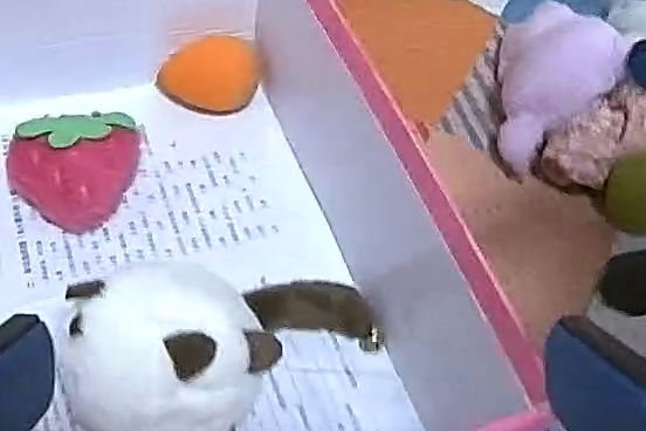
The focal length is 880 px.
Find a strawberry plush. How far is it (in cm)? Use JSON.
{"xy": [75, 169], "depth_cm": 38.8}
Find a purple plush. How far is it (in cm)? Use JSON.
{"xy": [557, 69], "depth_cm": 44.4}
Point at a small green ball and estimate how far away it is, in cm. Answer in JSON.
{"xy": [643, 192], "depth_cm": 41.9}
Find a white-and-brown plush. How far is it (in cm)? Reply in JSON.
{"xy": [163, 368], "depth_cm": 28.8}
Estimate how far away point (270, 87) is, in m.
0.47
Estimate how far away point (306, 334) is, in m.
0.38
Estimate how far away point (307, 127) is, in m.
0.42
